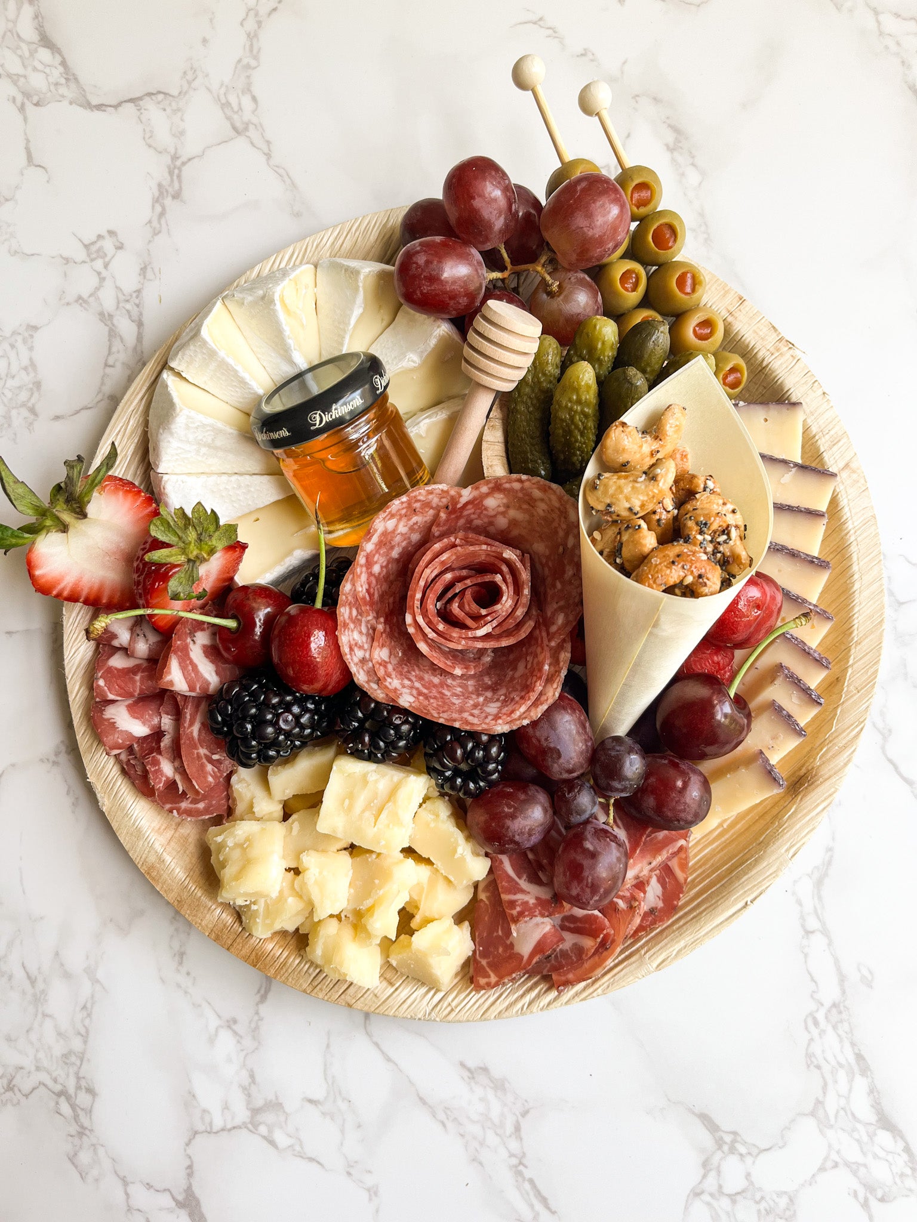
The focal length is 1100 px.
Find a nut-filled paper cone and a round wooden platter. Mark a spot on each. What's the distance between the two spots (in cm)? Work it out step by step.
Nut-filled paper cone: pixel (646, 614), depth: about 28.4 cm
Round wooden platter: pixel (718, 851), depth: about 35.1 cm
Offset in the image plane: about 8.4 cm
Depth offset = 35.1 - 28.4 = 6.7 cm
Straight-line distance = sqrt(offset in the image plane^2 + depth offset^2) = sqrt(8.4^2 + 6.7^2) = 10.7 cm
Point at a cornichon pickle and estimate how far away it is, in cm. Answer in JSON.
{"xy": [533, 412], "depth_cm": 33.6}
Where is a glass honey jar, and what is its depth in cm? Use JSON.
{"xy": [340, 443], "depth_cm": 33.2}
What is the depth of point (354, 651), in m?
0.32
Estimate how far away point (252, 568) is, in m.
0.35
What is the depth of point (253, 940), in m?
0.34
